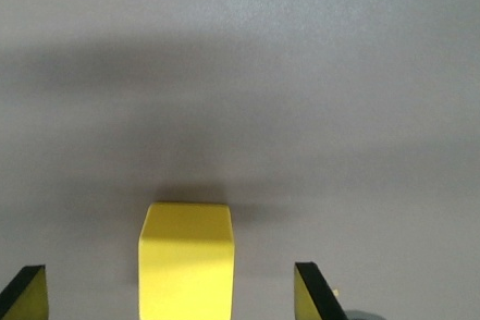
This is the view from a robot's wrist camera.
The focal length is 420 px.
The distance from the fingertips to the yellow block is 5.0 cm.
